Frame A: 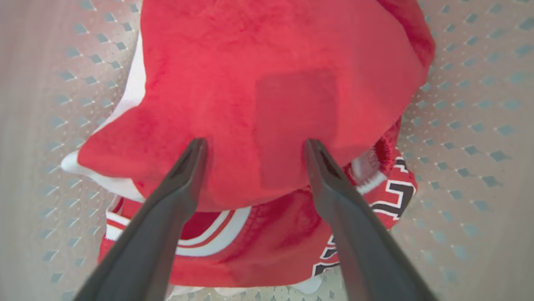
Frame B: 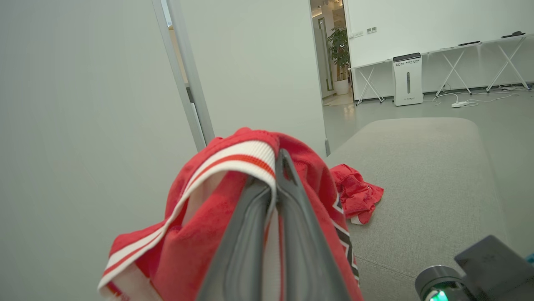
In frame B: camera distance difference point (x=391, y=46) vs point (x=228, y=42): 243 centimeters.
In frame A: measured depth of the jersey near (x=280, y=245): 16 centimeters.
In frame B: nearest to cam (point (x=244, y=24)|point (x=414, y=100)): Point (x=244, y=24).
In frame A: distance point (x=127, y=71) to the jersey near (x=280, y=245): 15 centimeters.
